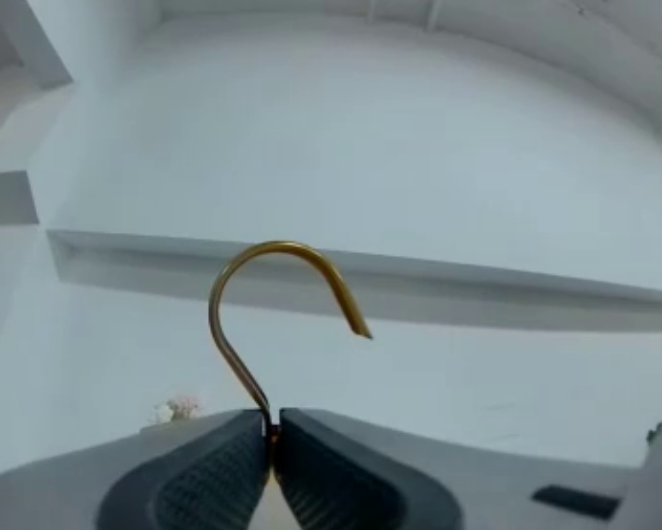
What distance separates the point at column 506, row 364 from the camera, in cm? It's 93.6 cm away.
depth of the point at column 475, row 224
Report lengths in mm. Maybe 936 mm.
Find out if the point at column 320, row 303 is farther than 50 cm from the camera Yes.
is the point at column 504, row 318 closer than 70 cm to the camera No.
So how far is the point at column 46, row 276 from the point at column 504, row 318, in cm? Roughly 168.5 cm in a straight line.
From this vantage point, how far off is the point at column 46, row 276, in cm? It's about 74.1 cm away.
